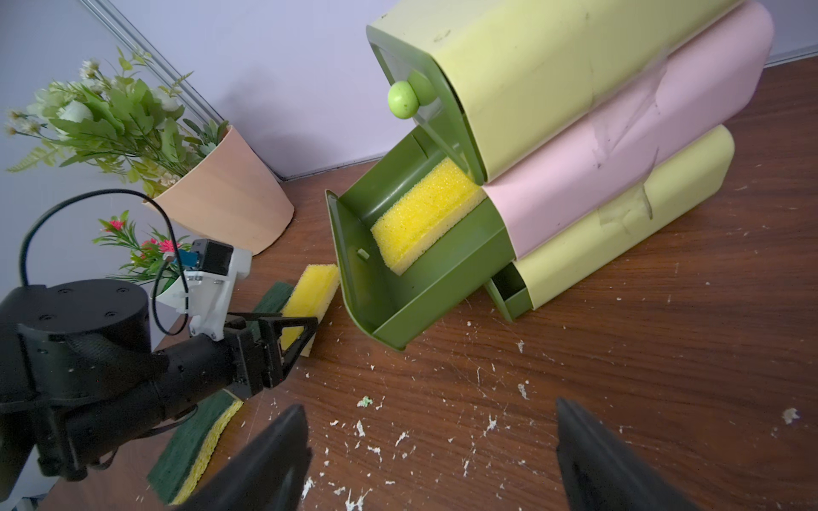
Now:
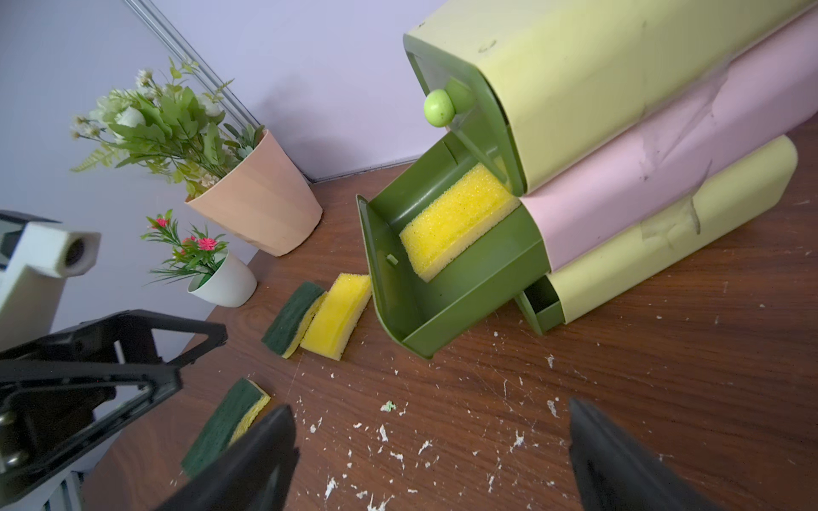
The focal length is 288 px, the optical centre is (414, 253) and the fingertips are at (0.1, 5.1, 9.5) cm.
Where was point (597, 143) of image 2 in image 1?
[552, 132]
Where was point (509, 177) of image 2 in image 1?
[469, 166]
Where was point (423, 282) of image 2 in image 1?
[395, 275]
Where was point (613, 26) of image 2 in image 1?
[558, 18]
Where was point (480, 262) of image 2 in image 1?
[450, 252]
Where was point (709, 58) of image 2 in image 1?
[649, 51]
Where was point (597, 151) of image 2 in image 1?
[552, 140]
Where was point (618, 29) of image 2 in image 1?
[564, 21]
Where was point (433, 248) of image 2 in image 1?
[405, 241]
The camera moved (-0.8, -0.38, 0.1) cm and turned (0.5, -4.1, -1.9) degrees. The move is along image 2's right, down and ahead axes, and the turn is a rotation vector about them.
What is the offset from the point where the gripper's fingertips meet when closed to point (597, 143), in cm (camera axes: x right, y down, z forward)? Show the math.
Match in image 1: (552, 132)
Lens distortion: small, but non-square pixels can throw off triangulation
Estimated depth ≈ 15.2 cm
Right of the camera ≈ 9.6 cm
Down from the camera ≈ -5.4 cm
From the fingertips = (right, down, depth) - fingertips = (9.6, -5.4, 15.2) - (0.1, 5.1, 9.5) = (9.5, -10.5, 5.7) cm
Would closing now pinch that exact spot? no
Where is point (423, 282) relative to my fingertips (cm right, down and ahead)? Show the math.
Match in image 1: (395, 275)
Lens distortion: small
Corrected for the turn = (395, 275) rotated by (-0.5, 4.1, 1.9) degrees = (415, 277)
Shift in x = 415 - 423 = -8 px, too small to triangulate
Estimated depth ≈ 28.4 cm
Right of the camera ≈ 0.9 cm
Down from the camera ≈ 2.7 cm
From the fingertips = (right, down, depth) - fingertips = (0.9, 2.7, 28.4) - (0.1, 5.1, 9.5) = (0.8, -2.4, 18.9) cm
Would closing now pinch that exact spot? no
